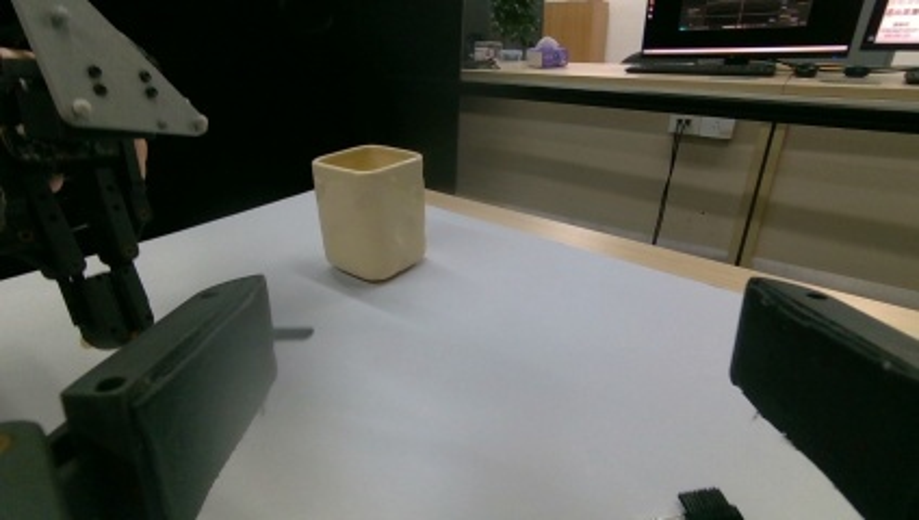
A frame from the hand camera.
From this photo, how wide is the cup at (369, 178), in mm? The cup at (369, 178) is approximately 100 millimetres in width.
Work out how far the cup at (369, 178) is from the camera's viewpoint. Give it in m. The cup at (369, 178) sits 0.398 metres from the camera.
